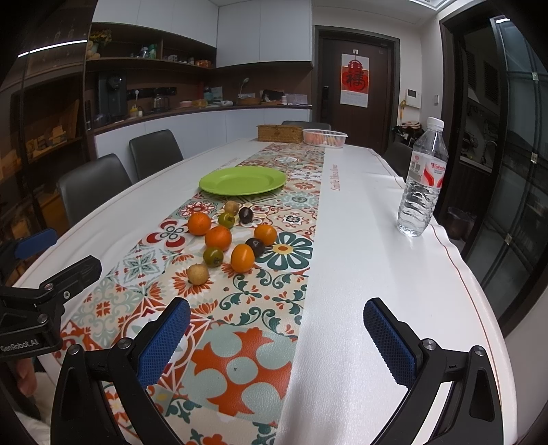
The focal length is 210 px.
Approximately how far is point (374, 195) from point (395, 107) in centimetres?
210.1

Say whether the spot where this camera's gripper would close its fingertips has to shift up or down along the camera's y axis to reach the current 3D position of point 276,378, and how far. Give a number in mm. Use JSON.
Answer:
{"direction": "down", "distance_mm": 88}

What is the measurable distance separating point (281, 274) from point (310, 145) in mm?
983

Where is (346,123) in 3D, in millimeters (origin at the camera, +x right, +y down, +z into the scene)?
(827, -1334, 2167)

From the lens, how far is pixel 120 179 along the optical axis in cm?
79.3

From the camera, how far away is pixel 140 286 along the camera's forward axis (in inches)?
9.27

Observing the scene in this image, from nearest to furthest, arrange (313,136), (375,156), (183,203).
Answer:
(183,203) → (375,156) → (313,136)

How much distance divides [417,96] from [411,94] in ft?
0.248

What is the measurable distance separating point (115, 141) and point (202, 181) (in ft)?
2.830

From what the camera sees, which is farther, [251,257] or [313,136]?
[313,136]

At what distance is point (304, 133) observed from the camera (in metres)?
1.100

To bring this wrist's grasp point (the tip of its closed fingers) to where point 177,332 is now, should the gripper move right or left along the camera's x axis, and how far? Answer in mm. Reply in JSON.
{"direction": "left", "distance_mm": 51}

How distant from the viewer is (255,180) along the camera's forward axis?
541 mm

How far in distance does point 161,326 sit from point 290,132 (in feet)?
3.940

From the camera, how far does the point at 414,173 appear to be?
0.295 m

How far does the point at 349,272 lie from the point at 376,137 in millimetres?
2514

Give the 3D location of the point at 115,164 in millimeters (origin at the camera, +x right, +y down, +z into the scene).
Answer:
(-792, -350, 770)

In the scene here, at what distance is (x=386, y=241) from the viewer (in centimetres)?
33.0

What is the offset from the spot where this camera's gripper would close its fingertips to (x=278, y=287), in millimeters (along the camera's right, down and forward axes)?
(1, 25, 119)

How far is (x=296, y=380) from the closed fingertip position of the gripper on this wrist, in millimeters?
95

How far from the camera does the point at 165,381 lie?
138 millimetres

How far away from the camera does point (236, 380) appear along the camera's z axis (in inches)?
5.92

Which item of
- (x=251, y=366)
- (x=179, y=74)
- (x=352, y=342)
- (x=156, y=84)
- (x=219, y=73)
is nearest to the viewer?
(x=251, y=366)

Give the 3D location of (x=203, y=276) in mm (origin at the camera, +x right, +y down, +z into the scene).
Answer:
(-88, 48, 238)

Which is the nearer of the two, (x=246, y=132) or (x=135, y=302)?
(x=135, y=302)

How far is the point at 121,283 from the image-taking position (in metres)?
0.235

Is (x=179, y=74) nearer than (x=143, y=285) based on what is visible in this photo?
No
